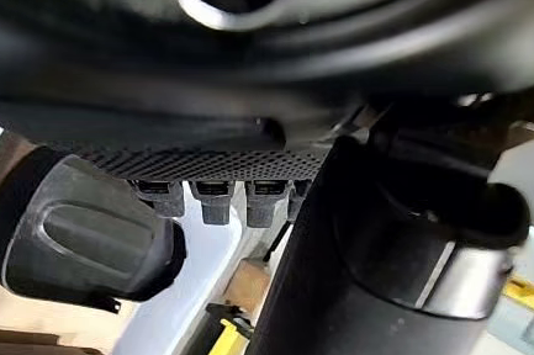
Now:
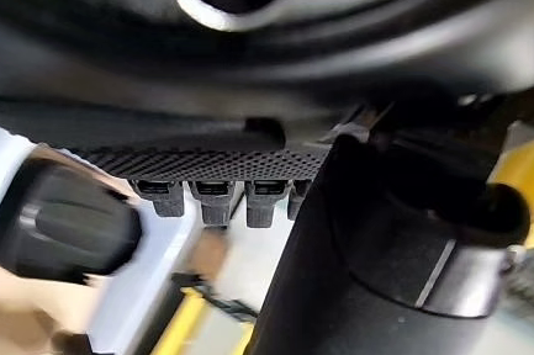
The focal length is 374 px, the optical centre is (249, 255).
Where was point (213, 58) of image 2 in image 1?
on the gripper
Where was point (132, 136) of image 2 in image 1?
on the gripper
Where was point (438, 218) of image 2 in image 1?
on the gripper
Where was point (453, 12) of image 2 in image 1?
on the gripper
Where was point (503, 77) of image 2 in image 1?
on the gripper
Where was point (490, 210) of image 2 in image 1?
on the gripper
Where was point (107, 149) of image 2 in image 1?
on the gripper
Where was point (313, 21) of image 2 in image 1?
on the gripper
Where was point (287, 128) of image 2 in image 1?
on the gripper
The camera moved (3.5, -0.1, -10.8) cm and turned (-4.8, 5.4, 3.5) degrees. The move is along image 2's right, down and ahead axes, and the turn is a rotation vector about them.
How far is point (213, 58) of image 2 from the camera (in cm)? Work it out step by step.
Same point in image 1: it moves with the camera, so can't triangulate
Depth by eye ≈ 5.2 cm
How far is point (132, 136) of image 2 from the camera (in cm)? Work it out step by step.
Same point in image 1: it moves with the camera, so can't triangulate
Depth by eye ≈ 6.6 cm
